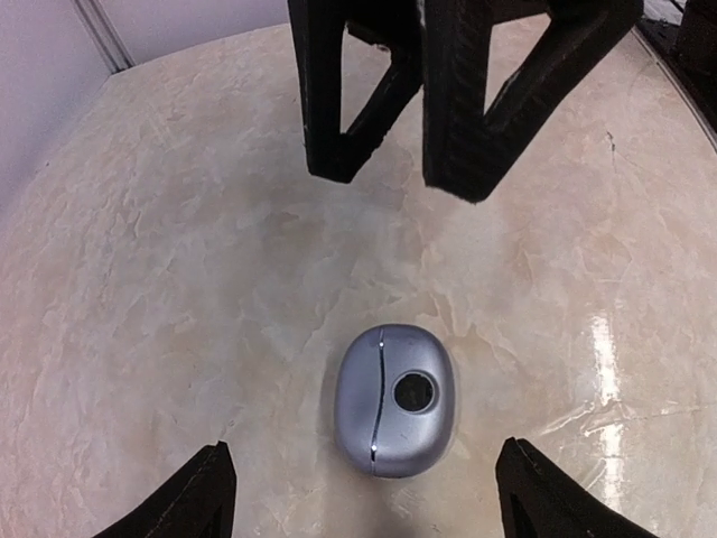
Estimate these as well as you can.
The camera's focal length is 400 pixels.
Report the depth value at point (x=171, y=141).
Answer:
318 millimetres
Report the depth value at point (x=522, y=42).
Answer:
303 millimetres
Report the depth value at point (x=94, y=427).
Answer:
185 millimetres
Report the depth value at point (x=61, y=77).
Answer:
424 millimetres
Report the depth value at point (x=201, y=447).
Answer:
171 millimetres
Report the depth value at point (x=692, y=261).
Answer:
167 millimetres
